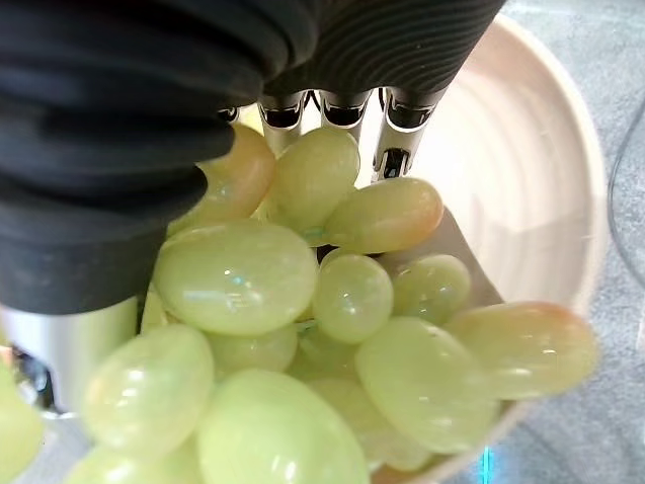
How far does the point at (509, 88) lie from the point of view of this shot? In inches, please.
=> About 5.2 in
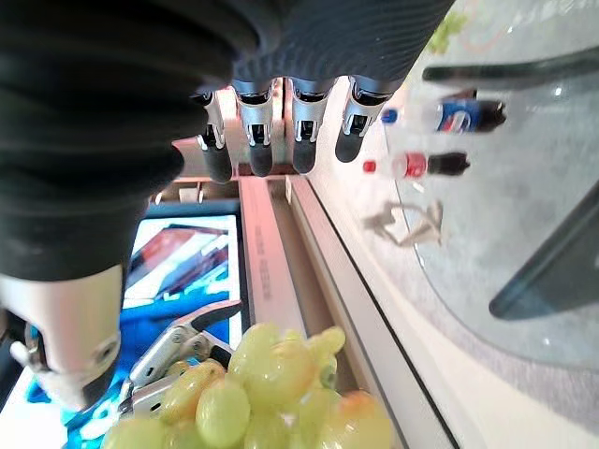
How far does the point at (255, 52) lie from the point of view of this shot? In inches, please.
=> About 2.8 in
